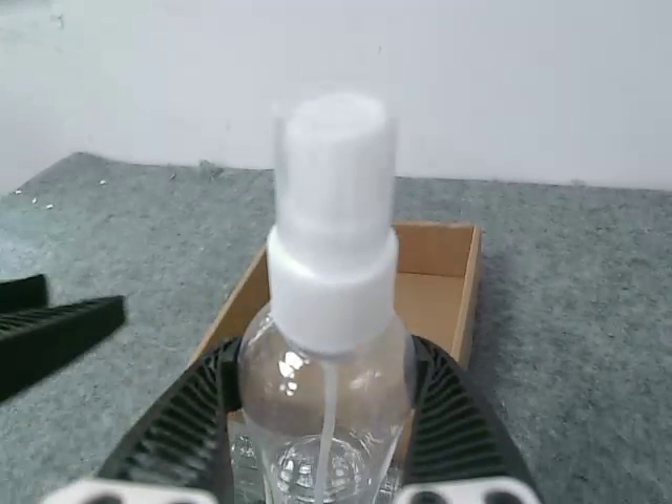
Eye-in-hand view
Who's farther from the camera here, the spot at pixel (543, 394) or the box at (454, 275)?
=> box at (454, 275)
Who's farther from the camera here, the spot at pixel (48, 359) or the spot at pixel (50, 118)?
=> spot at pixel (50, 118)
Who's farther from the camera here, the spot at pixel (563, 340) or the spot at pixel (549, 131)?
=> spot at pixel (549, 131)
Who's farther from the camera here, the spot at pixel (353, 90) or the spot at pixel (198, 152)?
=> spot at pixel (198, 152)
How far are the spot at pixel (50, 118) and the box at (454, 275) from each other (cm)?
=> 59.4
